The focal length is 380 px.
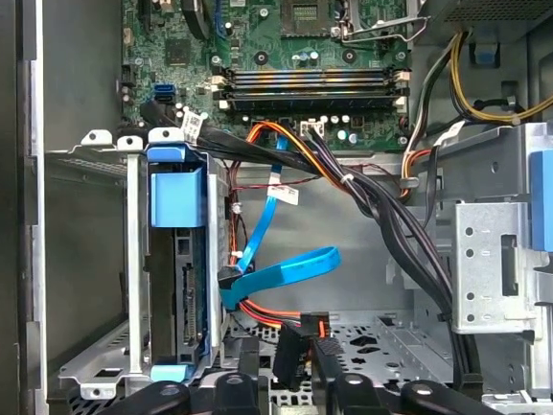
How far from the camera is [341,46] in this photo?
1.067 feet

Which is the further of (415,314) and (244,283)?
(415,314)

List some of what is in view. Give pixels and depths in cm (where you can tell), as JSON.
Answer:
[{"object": "black cable connector", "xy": [290, 352]}, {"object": "disk", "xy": [186, 290], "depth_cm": 18.8}]

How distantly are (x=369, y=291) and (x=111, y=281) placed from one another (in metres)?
0.219

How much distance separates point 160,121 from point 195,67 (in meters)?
0.085

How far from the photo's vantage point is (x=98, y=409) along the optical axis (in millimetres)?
175

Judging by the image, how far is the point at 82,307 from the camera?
0.794ft

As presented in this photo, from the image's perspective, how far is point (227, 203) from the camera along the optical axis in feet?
0.843

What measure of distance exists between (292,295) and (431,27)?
250mm

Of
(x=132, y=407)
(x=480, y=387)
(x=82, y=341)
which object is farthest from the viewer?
(x=82, y=341)

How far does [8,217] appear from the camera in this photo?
16.4cm

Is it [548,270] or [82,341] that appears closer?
[548,270]

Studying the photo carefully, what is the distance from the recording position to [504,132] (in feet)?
0.640

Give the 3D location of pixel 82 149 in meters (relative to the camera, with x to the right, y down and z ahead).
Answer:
(-0.097, -0.029, 0.187)

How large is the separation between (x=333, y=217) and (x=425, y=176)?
0.087 meters

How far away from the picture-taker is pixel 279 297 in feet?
1.118

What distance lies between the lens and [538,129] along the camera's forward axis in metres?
0.180

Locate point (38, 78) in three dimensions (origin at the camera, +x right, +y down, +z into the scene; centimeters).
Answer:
(-11.0, -6.0, 17.1)
